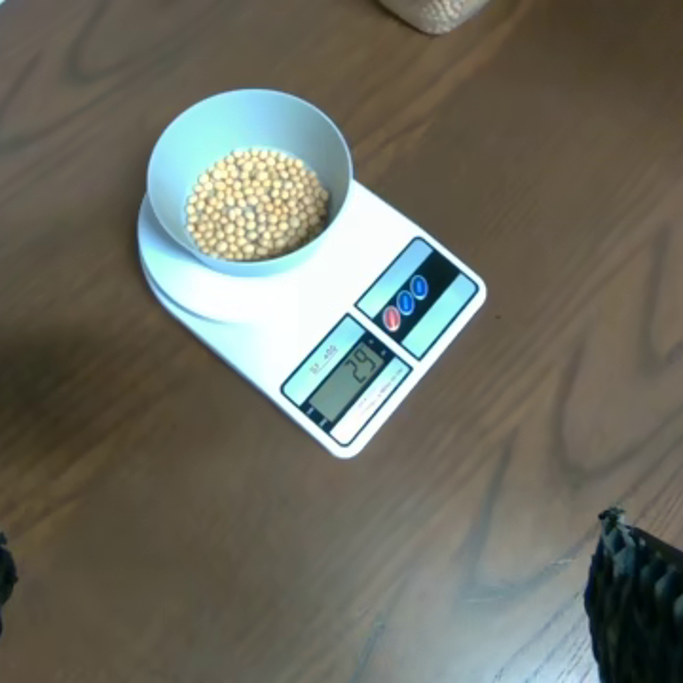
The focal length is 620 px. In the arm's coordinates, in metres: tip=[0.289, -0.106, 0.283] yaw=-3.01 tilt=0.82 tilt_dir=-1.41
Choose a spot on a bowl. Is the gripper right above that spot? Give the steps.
Bowl: at (245, 120)
Spot straight below the gripper: (311, 572)
Error right in the picture ≈ -0.043 m
Error up in the picture ≈ 0.272 m
Picture right, in the arm's axes = (cos(yaw), sin(yaw)) = (cos(-3.01), sin(-3.01)) = (-0.991, -0.131)
Picture up, in the arm's axes = (-sin(yaw), cos(yaw)) = (0.131, -0.991)
Move = error right × picture right + error up × picture up = -0.043 × (-0.991, -0.131) + 0.272 × (0.131, -0.991) = (0.078, -0.264) m
Target = tip + move = (0.289, -0.106) + (0.078, -0.264) = (0.367, -0.370) m
Distance to move = √(0.078² + (-0.264)²) = 0.275 m
Lined up (within 0.02 m)? 0.275 ≥ 0.02, so no
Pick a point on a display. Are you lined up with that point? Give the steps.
Display: at (359, 367)
Spot straight below the gripper: (311, 572)
Error right in the picture ≈ 0.030 m
Error up in the picture ≈ 0.123 m
Picture right, in the arm's axes = (cos(yaw), sin(yaw)) = (cos(-3.01), sin(-3.01)) = (-0.991, -0.131)
Picture up, in the arm's axes = (-sin(yaw), cos(yaw)) = (0.131, -0.991)
Move = error right × picture right + error up × picture up = 0.030 × (-0.991, -0.131) + 0.123 × (0.131, -0.991) = (-0.014, -0.126) m
Target = tip + move = (0.289, -0.106) + (-0.014, -0.126) = (0.275, -0.232) m
Distance to move = √((-0.014)² + (-0.126)²) = 0.127 m
Lined up (within 0.02 m)? 0.127 ≥ 0.02, so no
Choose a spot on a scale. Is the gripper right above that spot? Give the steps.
Scale: at (332, 331)
Spot straight below the gripper: (311, 572)
Error right in the picture ≈ 0.013 m
Error up in the picture ≈ 0.146 m
Picture right, in the arm's axes = (cos(yaw), sin(yaw)) = (cos(-3.01), sin(-3.01)) = (-0.991, -0.131)
Picture up, in the arm's axes = (-sin(yaw), cos(yaw)) = (0.131, -0.991)
Move = error right × picture right + error up × picture up = 0.013 × (-0.991, -0.131) + 0.146 × (0.131, -0.991) = (0.006, -0.146) m
Target = tip + move = (0.289, -0.106) + (0.006, -0.146) = (0.295, -0.252) m
Distance to move = √(0.006² + (-0.146)²) = 0.146 m
Lined up (within 0.02 m)? 0.146 ≥ 0.02, so no
